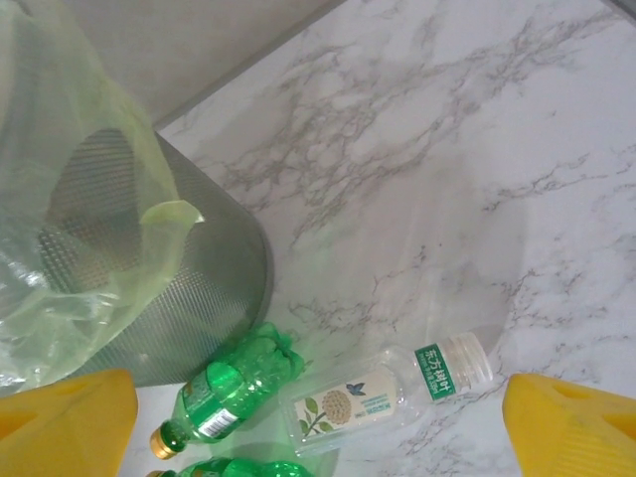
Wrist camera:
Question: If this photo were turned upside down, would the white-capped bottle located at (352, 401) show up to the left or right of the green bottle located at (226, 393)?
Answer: left

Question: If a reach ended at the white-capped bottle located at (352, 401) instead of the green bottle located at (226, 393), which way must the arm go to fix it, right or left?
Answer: left

